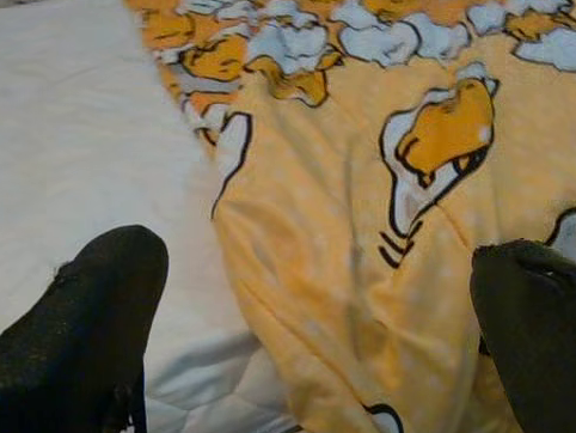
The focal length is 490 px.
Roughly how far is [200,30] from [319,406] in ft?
2.197

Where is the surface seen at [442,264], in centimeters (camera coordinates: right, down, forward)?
(11.6, 3.7, 37.3)

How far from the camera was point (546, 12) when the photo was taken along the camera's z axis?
0.658m

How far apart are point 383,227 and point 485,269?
313 mm

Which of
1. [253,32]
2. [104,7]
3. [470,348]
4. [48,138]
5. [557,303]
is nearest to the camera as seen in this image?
[557,303]

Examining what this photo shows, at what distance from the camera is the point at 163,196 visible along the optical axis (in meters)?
0.503

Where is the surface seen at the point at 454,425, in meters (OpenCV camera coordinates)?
(0.129, 0.162, 0.382)

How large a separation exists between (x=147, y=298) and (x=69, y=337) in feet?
0.092

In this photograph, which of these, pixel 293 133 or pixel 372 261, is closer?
pixel 372 261

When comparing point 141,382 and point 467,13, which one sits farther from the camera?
point 467,13

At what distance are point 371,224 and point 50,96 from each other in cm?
55.9

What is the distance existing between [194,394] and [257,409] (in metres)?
0.051

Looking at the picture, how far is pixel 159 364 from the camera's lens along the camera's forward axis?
1.191 feet

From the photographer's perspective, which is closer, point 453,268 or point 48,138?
point 453,268

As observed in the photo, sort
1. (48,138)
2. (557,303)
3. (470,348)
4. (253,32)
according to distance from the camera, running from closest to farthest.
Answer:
(557,303) → (470,348) → (48,138) → (253,32)

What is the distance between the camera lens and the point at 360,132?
0.512 meters

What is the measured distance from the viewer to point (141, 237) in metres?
0.094

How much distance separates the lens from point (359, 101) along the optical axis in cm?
56.2

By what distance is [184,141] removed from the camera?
576 mm

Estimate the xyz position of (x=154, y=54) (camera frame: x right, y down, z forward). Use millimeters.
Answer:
(-211, -255, 772)

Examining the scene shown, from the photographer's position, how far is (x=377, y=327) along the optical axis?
0.358 m

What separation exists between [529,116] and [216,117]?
34.3 centimetres

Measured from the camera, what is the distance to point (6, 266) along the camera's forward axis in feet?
1.495
